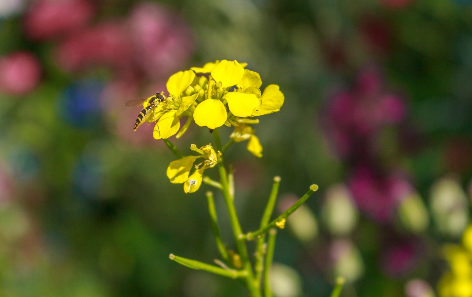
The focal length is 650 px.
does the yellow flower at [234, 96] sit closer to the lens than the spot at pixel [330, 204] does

yes

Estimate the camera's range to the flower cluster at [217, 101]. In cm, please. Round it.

13 centimeters

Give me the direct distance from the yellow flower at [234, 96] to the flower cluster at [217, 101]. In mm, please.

4 millimeters

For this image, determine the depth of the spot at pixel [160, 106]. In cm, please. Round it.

14 centimeters

